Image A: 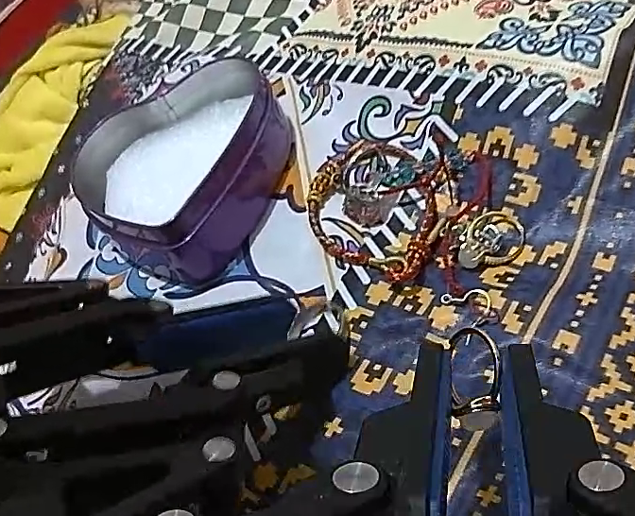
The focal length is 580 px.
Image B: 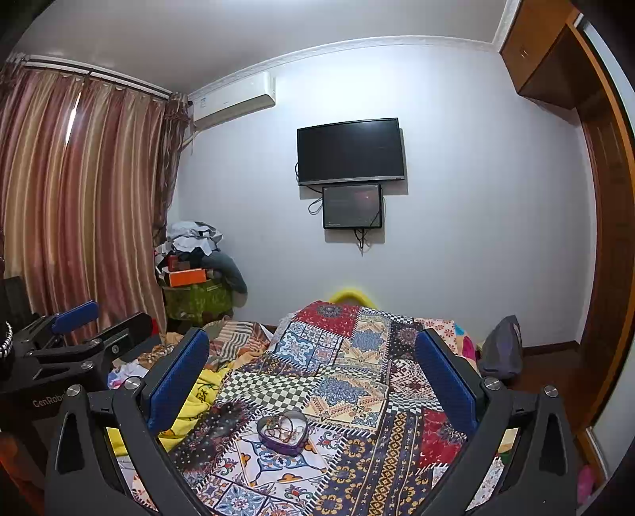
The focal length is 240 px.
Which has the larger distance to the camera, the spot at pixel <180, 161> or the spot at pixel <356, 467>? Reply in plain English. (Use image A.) Between the spot at pixel <180, 161> and the spot at pixel <356, 467>, the object deeper in the scene is the spot at pixel <180, 161>.
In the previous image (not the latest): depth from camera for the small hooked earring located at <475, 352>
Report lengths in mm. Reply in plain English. The z-distance from the camera to the small hooked earring located at <475, 352> is 169 mm.
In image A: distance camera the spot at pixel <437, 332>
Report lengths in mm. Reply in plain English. The camera's distance to the spot at pixel <437, 332> comes out to 180 mm.
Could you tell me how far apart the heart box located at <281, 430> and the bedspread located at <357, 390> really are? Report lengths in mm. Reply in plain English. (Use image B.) A string stretched from the heart box located at <281, 430> to the bedspread located at <357, 390> would measure 222 mm.
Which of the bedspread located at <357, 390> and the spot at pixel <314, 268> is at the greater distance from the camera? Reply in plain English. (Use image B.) Of the bedspread located at <357, 390> and the spot at pixel <314, 268>, the camera is farther from the spot at pixel <314, 268>.
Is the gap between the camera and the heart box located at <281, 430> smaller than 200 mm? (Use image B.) No.
